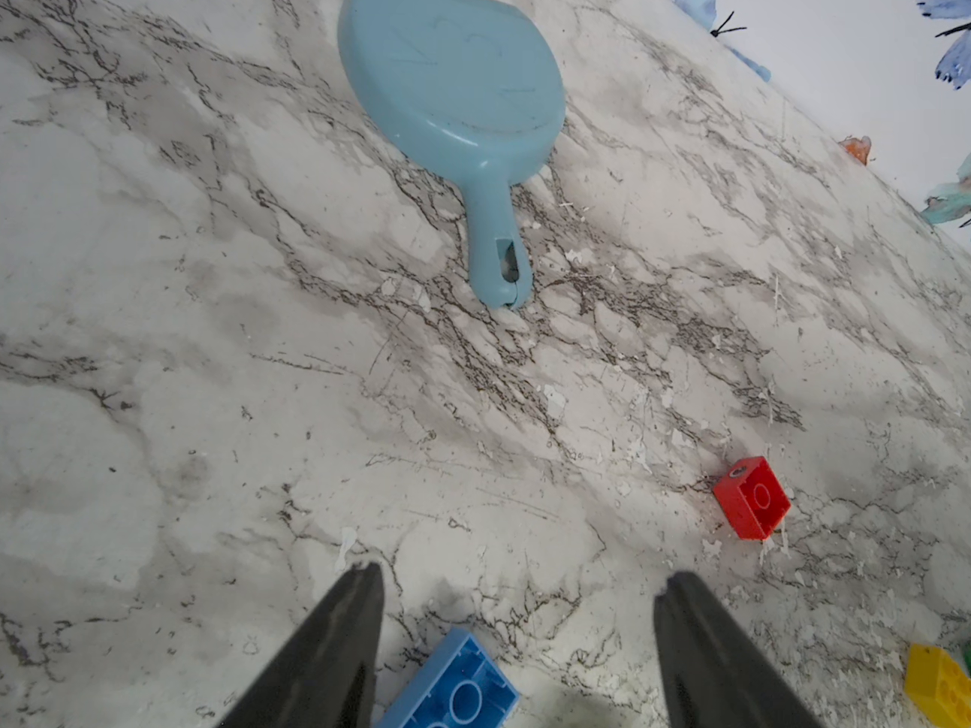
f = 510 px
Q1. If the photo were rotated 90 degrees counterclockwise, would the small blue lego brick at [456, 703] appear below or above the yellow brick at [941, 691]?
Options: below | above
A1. below

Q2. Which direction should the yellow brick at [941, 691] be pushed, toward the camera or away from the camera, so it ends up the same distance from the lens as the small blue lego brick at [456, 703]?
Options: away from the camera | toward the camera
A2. toward the camera

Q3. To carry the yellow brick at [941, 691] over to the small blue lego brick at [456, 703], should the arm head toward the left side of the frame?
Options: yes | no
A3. yes

